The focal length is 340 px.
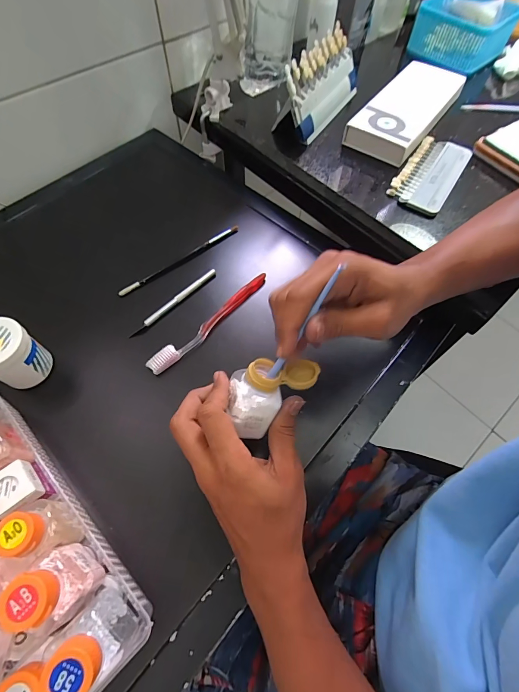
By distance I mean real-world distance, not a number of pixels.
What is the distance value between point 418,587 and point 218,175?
23.22 inches

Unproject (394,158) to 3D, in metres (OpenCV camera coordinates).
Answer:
(0.181, -0.251, 0.452)

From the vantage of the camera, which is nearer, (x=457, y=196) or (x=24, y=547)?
(x=24, y=547)

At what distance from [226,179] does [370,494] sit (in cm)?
53.0

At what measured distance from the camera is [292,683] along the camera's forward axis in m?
0.246

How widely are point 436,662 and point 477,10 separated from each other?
0.847m

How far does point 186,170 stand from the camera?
1.737 feet

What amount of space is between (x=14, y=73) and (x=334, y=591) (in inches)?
35.88

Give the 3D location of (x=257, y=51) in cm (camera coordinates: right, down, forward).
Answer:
(-0.3, -48.1, 55.0)

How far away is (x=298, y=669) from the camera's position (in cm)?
24.4

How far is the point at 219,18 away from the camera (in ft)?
1.426

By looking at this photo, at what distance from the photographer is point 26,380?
36.7 centimetres

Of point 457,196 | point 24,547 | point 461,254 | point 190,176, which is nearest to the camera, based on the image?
point 24,547

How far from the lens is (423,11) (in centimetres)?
56.9

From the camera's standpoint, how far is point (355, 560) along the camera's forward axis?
0.405 metres

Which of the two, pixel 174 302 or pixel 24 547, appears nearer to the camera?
pixel 24 547

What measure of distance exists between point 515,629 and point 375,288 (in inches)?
9.61

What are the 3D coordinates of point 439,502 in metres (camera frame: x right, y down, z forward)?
(0.159, 0.138, 0.298)

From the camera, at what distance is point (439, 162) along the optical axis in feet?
1.447

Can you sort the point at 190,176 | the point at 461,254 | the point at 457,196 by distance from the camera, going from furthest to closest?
the point at 190,176 → the point at 457,196 → the point at 461,254

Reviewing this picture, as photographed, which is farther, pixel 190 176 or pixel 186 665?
pixel 190 176

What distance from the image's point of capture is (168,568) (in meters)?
0.402

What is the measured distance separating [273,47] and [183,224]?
324 millimetres
